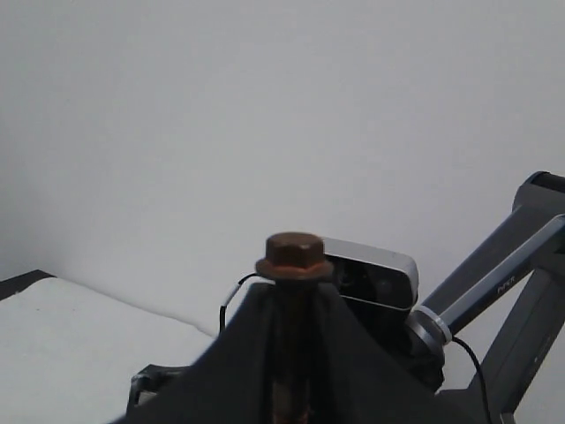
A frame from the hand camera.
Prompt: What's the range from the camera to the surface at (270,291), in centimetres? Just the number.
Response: 10.7

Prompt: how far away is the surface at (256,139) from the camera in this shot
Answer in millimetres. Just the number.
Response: 644

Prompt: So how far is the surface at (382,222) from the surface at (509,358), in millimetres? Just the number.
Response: 242

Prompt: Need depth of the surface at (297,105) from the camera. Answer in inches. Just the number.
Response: 24.3

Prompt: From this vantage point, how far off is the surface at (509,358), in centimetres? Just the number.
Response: 43.8

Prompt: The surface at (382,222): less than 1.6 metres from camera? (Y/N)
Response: Y

